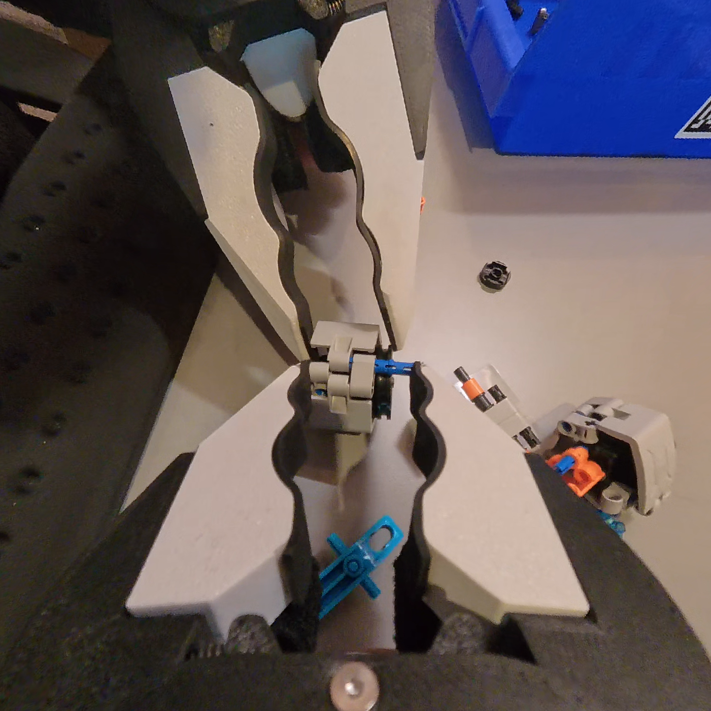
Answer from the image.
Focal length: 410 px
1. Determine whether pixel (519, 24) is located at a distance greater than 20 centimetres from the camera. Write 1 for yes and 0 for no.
1
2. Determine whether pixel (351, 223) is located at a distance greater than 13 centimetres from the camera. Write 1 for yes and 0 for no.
1
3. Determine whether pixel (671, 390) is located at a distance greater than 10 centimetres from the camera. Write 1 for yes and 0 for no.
1
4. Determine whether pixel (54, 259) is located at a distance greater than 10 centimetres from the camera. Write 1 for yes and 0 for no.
1
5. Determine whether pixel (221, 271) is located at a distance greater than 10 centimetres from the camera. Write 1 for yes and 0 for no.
1
